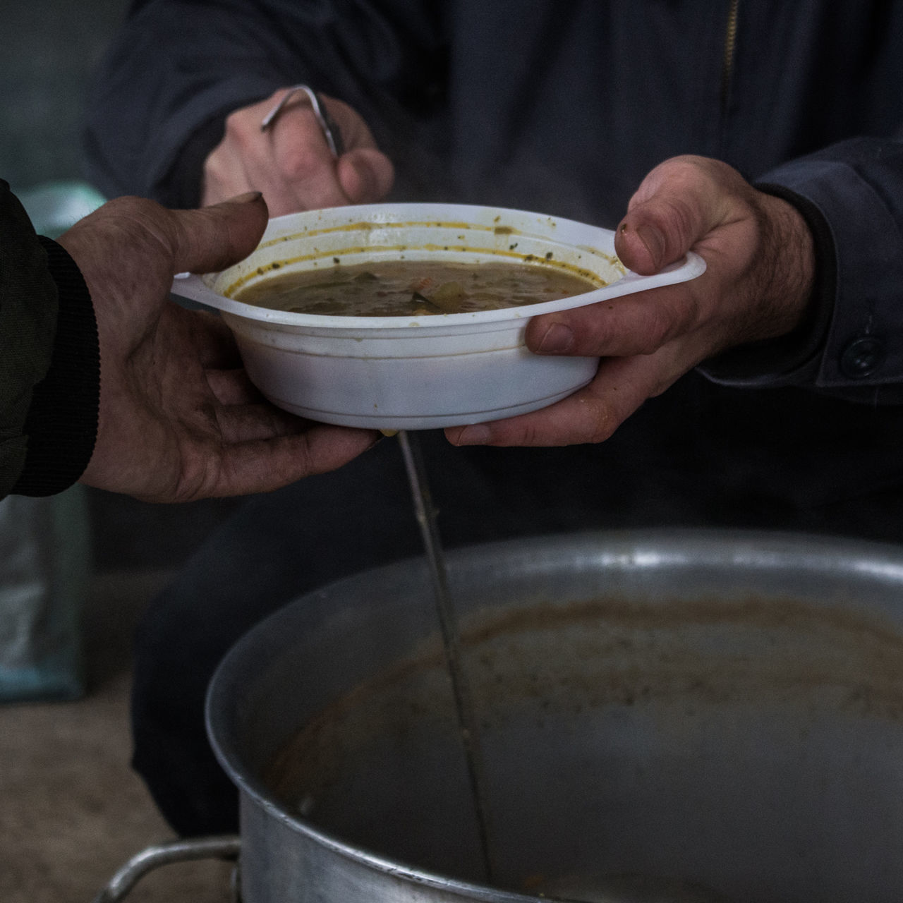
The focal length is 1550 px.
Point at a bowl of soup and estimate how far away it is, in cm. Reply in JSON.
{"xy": [415, 309], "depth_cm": 58.0}
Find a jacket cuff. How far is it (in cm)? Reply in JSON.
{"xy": [64, 389], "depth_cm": 51.0}
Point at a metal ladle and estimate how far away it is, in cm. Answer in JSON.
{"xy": [428, 545], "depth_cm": 61.2}
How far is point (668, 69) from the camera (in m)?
0.811
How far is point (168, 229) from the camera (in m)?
0.544
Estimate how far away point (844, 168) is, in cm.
66.4
